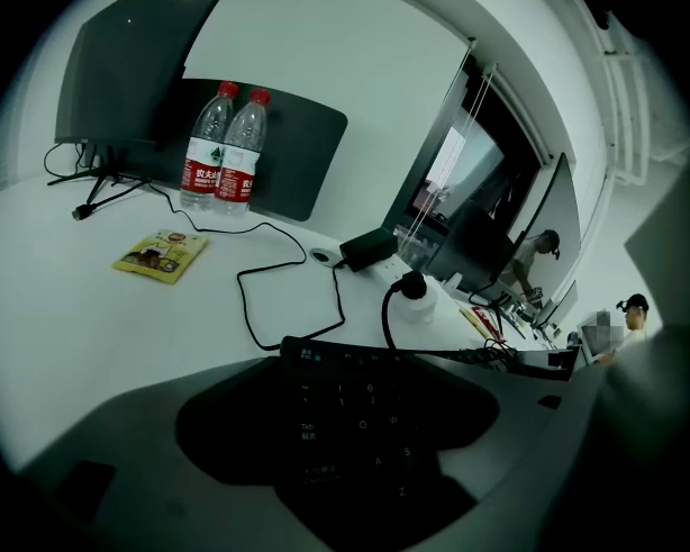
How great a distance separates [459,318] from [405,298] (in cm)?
19.8

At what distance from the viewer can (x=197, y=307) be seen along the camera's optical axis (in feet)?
0.361

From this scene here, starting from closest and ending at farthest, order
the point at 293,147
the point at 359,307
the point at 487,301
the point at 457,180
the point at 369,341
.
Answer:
the point at 369,341, the point at 359,307, the point at 293,147, the point at 487,301, the point at 457,180

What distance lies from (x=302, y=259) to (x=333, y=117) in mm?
272

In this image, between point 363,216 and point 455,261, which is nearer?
point 455,261

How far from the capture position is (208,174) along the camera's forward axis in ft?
0.674

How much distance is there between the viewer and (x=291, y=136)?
0.252 m

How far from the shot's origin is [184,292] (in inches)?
4.44

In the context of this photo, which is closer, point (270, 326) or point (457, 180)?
point (270, 326)

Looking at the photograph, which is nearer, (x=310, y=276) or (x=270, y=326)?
(x=270, y=326)

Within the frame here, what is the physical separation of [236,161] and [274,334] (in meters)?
0.260

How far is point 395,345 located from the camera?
0.572 ft

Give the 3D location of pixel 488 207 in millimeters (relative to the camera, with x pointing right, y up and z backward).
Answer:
(936, 445, -873)

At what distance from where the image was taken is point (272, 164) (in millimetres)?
275

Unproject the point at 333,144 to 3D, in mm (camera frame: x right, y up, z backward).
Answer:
(-21, 250, -274)

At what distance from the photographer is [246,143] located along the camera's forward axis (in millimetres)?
199

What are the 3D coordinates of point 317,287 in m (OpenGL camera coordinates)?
(-0.034, -0.014, -0.207)

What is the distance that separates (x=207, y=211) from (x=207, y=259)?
145 mm

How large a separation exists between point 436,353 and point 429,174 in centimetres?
74.7

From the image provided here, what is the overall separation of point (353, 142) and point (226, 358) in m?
0.579

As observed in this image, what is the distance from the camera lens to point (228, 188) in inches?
8.70

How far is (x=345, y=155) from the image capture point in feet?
1.480

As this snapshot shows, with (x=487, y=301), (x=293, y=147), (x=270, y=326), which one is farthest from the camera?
(x=487, y=301)
